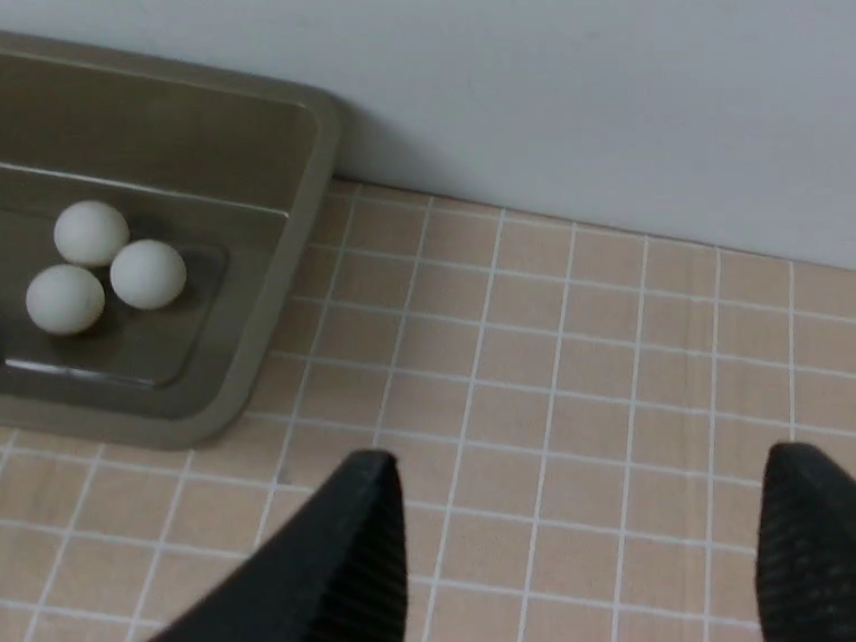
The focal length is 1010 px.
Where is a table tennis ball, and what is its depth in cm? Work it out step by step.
Pixel: (149, 265)
Endpoints: (148, 239), (148, 309)
Size in pixels = 309 - 239 = 70 px
Actual size ~ 4.0 cm
Depth = focal length * actual size / size in pixels = 1010 * 4.0 / 70 = 57.7 cm
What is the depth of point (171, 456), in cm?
55.2
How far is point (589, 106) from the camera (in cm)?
57.2
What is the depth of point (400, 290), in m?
0.621
